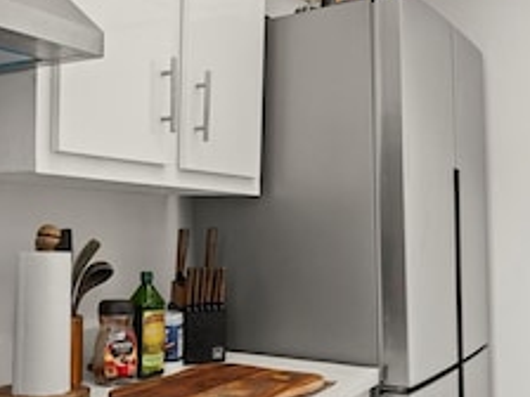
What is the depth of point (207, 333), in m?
2.049
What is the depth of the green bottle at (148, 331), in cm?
185.6
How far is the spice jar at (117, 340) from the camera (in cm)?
177.3
